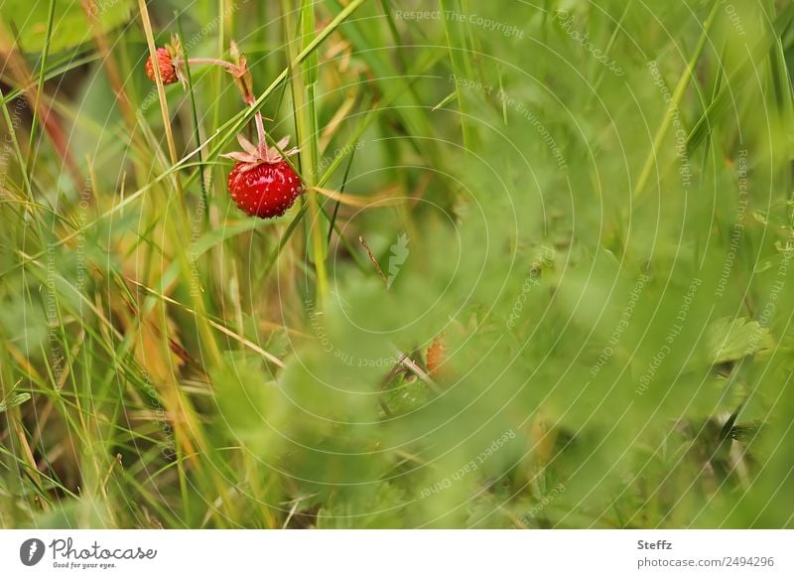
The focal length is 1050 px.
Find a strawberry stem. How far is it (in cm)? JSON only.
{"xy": [209, 62], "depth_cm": 18.4}
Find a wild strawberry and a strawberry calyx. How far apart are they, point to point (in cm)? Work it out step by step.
Wild strawberry: pixel (263, 179), depth ≈ 18.1 cm
Strawberry calyx: pixel (260, 153), depth ≈ 18.2 cm
Difference across the image ≈ 0.5 cm
Depth difference = 18.2 - 18.1 = 0.1 cm
Total distance = √(difference across the image² + depth difference²) = √(0.5² + 0.1²) = 0.5 cm
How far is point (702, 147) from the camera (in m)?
0.185
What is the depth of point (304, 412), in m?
0.187
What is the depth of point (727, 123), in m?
0.186
